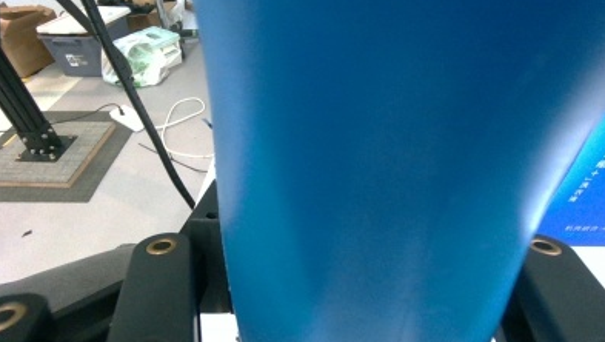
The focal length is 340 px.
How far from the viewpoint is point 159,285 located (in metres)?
0.064

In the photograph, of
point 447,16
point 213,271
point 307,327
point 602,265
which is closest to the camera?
point 447,16

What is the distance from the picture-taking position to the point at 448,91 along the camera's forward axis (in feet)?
0.126

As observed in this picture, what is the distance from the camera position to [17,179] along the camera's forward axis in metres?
1.333

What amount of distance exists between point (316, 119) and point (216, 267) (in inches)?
2.21

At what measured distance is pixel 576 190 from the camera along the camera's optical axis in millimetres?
241

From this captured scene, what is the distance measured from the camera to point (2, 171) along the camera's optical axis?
4.503 feet

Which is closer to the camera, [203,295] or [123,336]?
[123,336]

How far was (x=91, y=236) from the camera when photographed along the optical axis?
1130 mm

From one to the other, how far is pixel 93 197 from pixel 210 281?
1416 millimetres

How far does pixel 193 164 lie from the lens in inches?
55.61

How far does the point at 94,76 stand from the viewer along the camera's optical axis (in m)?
2.063

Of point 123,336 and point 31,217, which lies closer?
point 123,336

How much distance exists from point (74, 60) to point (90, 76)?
0.116 m

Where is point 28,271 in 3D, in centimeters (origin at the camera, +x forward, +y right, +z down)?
(102.6, -85.3, 31.4)

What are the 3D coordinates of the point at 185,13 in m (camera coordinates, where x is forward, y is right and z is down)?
(2.600, -0.922, -1.245)

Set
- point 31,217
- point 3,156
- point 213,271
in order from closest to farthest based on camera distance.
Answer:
1. point 213,271
2. point 31,217
3. point 3,156

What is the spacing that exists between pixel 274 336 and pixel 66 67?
256.3 centimetres

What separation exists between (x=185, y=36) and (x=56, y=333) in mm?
2630

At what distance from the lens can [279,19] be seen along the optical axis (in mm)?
38

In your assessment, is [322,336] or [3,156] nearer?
[322,336]

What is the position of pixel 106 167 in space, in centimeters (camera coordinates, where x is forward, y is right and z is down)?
(139.8, -82.7, -1.6)
